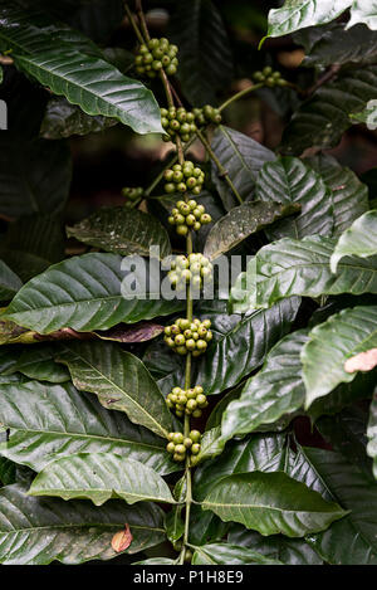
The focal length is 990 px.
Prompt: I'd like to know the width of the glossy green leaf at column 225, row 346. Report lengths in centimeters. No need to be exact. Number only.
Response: 9

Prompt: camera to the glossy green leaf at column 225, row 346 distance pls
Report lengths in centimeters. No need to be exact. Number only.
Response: 104

